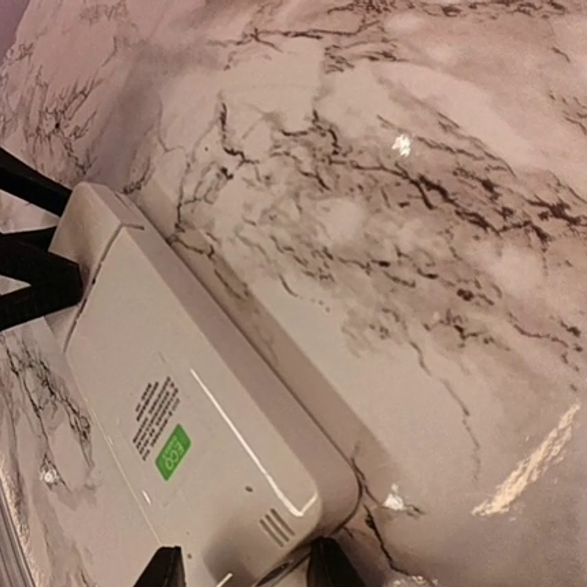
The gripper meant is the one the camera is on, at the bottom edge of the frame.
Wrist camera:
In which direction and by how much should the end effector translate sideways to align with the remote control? left by 9mm
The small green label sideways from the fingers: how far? left by 18mm
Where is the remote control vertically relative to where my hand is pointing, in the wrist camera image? up by 27mm
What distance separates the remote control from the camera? 104mm
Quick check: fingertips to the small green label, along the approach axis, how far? 24mm
